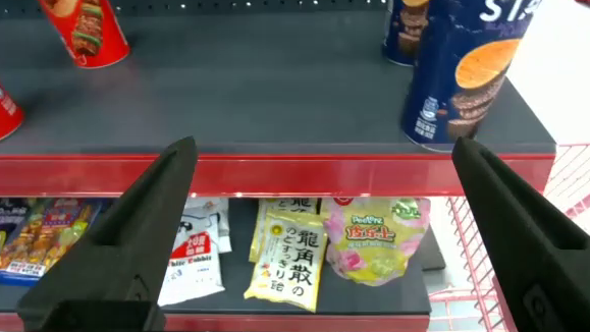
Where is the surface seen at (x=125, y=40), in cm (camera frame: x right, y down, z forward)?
(-21.2, -15.8, 41.6)

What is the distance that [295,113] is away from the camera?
31.2cm

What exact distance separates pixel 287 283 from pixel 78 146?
1.486 feet

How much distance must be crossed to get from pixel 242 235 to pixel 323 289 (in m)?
0.203

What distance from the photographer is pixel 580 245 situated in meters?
0.078

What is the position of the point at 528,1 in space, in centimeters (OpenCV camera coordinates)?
(13.1, -9.2, 18.3)

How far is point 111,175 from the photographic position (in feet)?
0.913

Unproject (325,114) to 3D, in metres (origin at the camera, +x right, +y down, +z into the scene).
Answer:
(0.029, -0.048, 0.309)

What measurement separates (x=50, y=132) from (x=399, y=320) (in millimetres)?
605

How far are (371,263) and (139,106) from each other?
0.458m

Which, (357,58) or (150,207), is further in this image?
(357,58)

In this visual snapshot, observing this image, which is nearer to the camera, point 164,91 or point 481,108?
point 481,108

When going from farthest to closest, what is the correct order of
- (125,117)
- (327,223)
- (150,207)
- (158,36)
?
(327,223), (158,36), (125,117), (150,207)

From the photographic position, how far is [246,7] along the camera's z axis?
492 mm

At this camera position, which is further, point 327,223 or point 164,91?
point 327,223

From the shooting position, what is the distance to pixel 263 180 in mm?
277

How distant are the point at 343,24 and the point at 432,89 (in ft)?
0.855

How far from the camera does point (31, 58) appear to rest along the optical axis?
422 mm

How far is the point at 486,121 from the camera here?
0.296 meters

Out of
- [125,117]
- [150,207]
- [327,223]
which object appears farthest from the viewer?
[327,223]

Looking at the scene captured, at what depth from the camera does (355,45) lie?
41.1 centimetres

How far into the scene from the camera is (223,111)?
31.9 cm

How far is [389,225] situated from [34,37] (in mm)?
593
